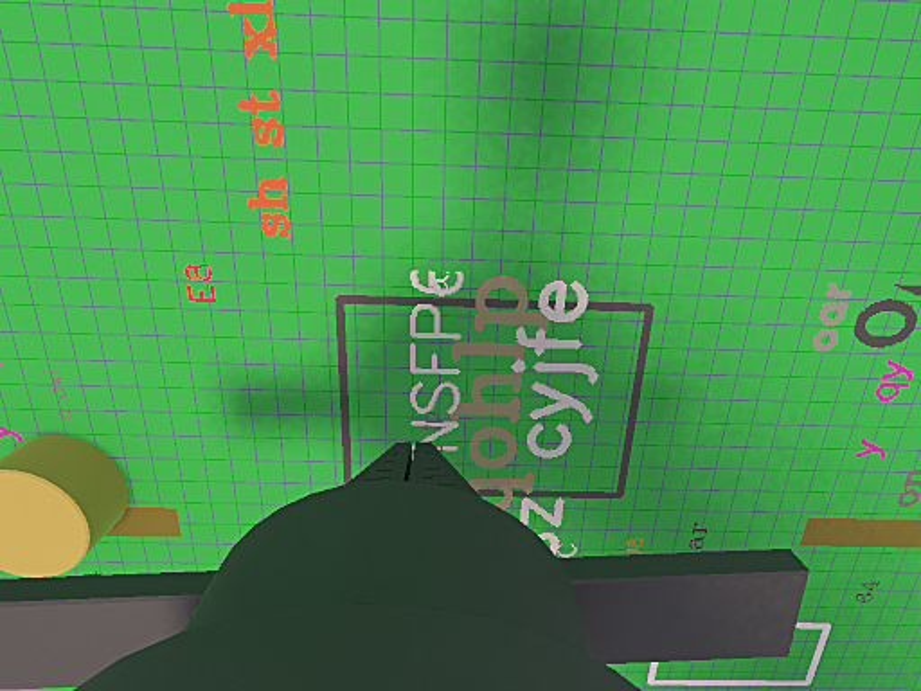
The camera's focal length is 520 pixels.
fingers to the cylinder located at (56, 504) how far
Around 11 centimeters
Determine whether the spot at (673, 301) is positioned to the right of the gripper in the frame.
Yes
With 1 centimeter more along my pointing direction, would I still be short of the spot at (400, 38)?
Yes
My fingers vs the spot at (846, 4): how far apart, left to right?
11 centimeters right
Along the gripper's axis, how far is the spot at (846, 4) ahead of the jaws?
Around 3 centimeters
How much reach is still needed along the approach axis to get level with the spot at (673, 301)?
Around 3 centimeters
